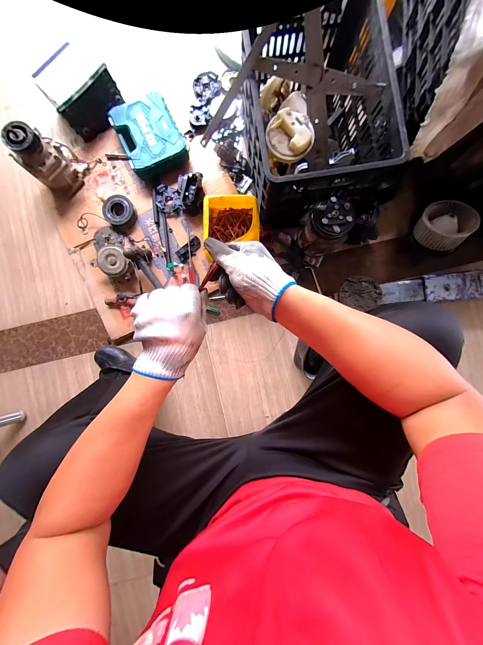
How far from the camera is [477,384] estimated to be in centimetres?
84.5

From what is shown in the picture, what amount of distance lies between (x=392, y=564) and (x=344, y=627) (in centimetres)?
5.7

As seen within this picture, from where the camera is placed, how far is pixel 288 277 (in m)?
0.284

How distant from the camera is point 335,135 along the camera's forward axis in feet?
2.638

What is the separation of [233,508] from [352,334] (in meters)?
0.328

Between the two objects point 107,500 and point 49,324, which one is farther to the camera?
point 49,324

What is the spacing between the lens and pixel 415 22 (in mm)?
570

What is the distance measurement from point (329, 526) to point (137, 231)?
36.42 inches

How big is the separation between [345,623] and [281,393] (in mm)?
648

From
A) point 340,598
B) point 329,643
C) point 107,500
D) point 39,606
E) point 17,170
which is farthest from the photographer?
point 17,170

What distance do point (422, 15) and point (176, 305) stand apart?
0.935 m

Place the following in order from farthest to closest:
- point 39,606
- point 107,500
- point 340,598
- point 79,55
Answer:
point 79,55
point 107,500
point 39,606
point 340,598

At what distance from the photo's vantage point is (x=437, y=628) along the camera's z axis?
0.132 meters

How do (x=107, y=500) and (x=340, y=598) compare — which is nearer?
(x=340, y=598)

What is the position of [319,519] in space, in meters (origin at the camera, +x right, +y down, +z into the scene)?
(0.088, 0.222, 0.251)

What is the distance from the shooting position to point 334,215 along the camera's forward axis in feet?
1.982

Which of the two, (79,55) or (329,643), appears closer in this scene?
(329,643)

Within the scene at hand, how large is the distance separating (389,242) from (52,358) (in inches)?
50.90

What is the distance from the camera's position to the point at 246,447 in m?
0.444

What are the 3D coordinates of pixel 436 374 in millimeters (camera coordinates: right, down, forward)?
(205, 55, 234)

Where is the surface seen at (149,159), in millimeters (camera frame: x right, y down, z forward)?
(-309, -549, 750)

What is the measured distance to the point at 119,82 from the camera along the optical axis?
0.794 m

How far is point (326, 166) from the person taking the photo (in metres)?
0.673
